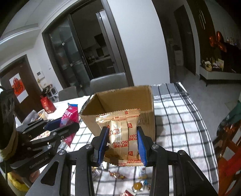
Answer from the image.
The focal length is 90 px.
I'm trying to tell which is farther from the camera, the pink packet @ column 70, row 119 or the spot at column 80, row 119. I think the spot at column 80, row 119.
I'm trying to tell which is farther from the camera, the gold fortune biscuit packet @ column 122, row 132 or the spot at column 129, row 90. I think the spot at column 129, row 90.
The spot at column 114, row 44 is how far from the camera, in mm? The camera is 1247 mm from the spot at column 114, row 44.
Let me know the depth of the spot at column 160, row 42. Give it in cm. Maybe 98.5 cm.
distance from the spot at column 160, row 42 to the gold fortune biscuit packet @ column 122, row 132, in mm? About 1353 mm, straight-line.
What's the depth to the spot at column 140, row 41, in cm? Roughly 104.2 cm from the viewpoint.
